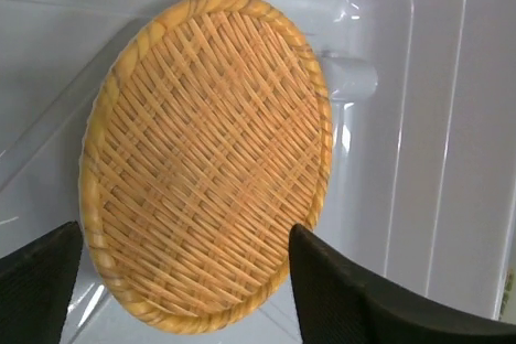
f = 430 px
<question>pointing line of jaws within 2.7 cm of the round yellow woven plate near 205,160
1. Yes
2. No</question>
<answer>2. No</answer>
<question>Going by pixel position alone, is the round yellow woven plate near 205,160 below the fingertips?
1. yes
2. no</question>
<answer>2. no</answer>
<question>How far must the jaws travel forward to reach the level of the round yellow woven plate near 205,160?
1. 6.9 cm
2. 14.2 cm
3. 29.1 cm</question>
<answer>1. 6.9 cm</answer>
